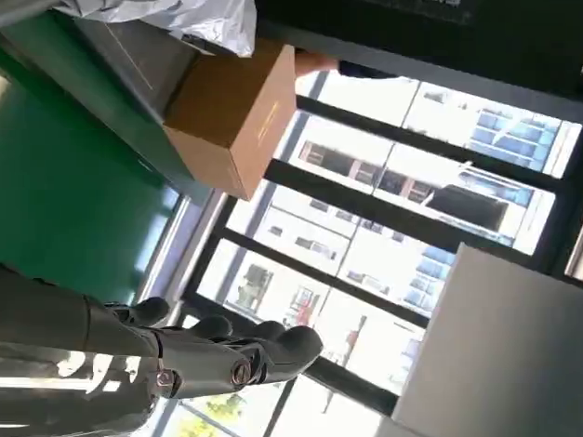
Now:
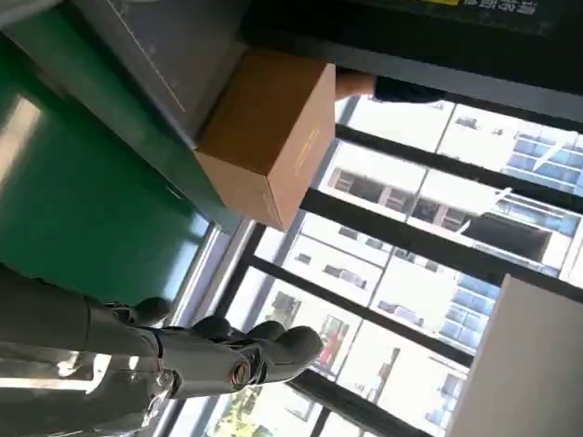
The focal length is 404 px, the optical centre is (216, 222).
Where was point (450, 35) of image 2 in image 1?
[390, 21]
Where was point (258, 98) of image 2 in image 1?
[221, 75]
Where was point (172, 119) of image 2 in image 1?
[139, 96]
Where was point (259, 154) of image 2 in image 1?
[222, 129]
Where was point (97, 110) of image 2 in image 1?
[68, 87]
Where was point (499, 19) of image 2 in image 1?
[431, 8]
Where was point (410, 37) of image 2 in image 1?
[356, 22]
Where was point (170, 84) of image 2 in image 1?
[137, 63]
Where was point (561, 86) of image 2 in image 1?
[479, 70]
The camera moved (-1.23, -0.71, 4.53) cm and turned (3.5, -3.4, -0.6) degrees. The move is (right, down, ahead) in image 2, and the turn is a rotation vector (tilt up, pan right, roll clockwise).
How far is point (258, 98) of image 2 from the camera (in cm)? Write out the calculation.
Match in image 1: (221, 75)
Lens distortion: small
Without the rotation = (221, 75) rotated by (-3.5, 3.4, 0.6) degrees = (246, 102)
Parallax in x = 246 − 258 = -12 px
Pixels from centre = 246 − 216 = 30 px
Depth = (focal length × move right − pixels from centre × move ahead) / parallax = (404 × (-1.23) − 30 × 4.53) / (-12) = (-496.92 − 135.9) / (-12) = -632.82 / (-12) = 52.7 cm
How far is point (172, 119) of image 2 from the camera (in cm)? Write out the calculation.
Match in image 1: (139, 96)
Lens distortion: small
Without the rotation = (139, 96) rotated by (-3.5, 3.4, 0.6) degrees = (166, 123)
Parallax in x = 166 − 172 = -6 px, too small to triangulate
Depth by eye ≈ 43.7 cm
